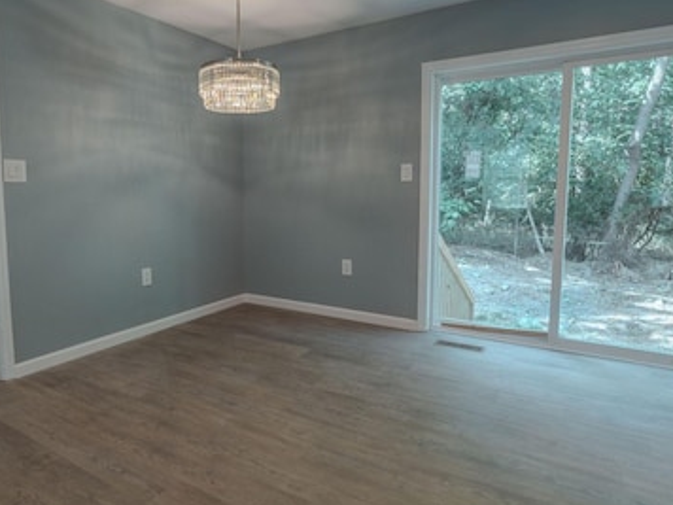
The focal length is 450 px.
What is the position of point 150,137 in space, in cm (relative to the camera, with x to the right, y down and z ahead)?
(-146, -89, 326)

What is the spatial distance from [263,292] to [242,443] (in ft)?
7.99

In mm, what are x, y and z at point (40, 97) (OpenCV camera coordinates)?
(-1829, -954, 2490)

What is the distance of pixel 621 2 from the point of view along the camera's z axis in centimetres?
297

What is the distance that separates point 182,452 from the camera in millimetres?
1929

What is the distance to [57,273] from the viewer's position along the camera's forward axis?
8.85 ft

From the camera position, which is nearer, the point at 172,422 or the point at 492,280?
the point at 172,422

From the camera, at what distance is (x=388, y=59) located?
3595 mm

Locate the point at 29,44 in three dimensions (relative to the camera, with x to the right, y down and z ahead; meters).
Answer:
(-1.85, -1.25, 2.41)

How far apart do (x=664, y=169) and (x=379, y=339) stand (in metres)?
2.08

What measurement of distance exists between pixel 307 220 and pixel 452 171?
1.28 m

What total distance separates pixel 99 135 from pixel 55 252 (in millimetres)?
849

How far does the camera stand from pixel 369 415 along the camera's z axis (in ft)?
7.81

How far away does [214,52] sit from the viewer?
383cm

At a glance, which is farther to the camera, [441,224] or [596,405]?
[441,224]

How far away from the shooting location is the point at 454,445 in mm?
2155

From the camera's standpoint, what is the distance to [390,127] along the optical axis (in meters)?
3.67

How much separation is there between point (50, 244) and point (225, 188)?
5.79ft

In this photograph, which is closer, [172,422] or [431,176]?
[172,422]

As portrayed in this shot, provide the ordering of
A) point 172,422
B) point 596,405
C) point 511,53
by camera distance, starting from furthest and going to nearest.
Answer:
point 511,53, point 596,405, point 172,422

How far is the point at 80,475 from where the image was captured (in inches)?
67.5

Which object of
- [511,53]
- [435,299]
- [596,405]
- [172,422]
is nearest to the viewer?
[172,422]

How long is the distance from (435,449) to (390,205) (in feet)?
6.75
